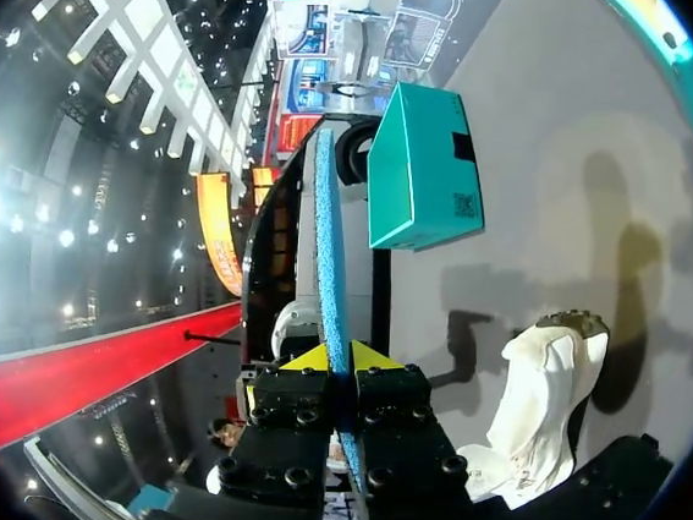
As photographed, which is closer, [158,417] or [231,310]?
[158,417]

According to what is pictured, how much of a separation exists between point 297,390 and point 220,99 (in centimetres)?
829.2

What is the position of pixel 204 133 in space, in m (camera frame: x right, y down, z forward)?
(-3.969, -3.506, 5.861)

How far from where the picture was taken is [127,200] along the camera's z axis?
151.75 inches

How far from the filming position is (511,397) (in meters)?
0.21

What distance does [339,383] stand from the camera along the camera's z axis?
0.305 ft

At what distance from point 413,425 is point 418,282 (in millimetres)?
700

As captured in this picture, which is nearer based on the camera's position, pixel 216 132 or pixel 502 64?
pixel 502 64

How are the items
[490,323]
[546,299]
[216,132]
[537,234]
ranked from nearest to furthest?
[546,299]
[537,234]
[490,323]
[216,132]

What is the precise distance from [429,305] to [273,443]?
642 millimetres

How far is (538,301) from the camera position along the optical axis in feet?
0.92

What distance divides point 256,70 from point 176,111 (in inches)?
119.76

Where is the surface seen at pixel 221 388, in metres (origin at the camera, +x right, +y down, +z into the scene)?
(-3.168, 3.342, 5.534)

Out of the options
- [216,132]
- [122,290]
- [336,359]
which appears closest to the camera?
[336,359]

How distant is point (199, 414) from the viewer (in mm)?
5092

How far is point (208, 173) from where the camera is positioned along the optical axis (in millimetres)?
6063

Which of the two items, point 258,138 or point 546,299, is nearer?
point 546,299

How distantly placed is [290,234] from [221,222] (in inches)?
172.28

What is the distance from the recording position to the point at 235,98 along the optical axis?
6099 millimetres

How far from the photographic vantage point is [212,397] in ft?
17.68

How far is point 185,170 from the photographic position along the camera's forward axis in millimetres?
5511

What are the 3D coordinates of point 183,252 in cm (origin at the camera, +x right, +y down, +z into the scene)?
(-421.4, -15.5, 579.1)

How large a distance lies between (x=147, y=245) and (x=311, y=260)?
14.937 feet
